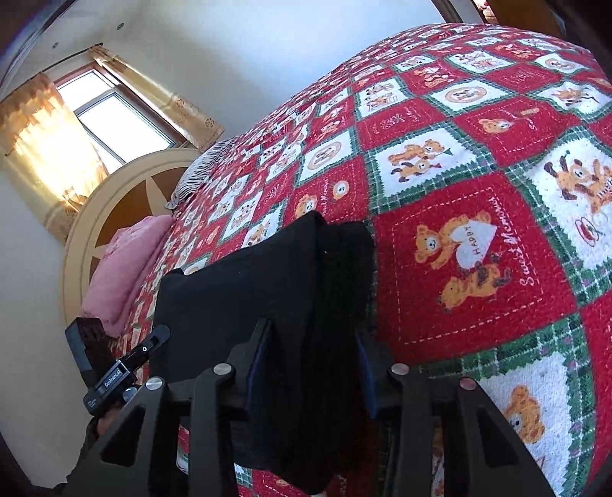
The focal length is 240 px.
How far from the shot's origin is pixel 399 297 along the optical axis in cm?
11.2

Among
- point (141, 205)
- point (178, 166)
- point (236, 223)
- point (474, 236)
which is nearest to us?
point (474, 236)

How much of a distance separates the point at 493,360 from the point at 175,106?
2273mm

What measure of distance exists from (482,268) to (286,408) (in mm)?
111

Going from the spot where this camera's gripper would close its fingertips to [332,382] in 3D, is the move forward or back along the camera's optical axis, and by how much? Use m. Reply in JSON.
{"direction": "back", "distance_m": 0.033}

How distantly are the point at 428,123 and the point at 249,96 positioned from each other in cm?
243.5

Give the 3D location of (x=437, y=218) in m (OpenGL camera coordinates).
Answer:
(0.074, 0.025, -0.118)

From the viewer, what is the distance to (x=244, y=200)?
402 mm

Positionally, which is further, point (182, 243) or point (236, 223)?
point (182, 243)

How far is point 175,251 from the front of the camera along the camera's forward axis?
57.4cm

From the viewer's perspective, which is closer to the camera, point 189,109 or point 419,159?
point 419,159

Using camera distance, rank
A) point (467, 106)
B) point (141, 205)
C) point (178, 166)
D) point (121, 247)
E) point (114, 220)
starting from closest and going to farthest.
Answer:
point (467, 106) → point (121, 247) → point (114, 220) → point (141, 205) → point (178, 166)

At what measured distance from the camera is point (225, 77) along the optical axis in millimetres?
1710

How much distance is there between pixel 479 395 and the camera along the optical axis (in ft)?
0.169

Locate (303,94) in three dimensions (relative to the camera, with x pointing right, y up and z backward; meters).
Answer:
(-0.020, 0.773, -0.877)

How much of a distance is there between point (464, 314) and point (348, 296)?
5.8cm

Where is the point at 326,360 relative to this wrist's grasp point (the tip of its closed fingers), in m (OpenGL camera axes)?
(0.007, -0.008, 0.027)

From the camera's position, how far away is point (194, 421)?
0.159ft

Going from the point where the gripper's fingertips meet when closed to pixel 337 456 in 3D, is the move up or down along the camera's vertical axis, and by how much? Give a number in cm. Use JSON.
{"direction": "down", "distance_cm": 5.1}

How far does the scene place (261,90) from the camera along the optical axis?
6.085 ft

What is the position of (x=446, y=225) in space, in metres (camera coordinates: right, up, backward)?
(0.075, 0.020, -0.112)

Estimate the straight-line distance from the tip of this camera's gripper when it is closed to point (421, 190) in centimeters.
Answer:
11.2

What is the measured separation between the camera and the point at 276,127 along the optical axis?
66.0 centimetres

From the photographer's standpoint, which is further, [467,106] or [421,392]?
[467,106]

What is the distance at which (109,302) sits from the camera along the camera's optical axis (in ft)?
2.024

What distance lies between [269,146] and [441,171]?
528 mm

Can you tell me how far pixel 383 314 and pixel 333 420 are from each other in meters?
0.058
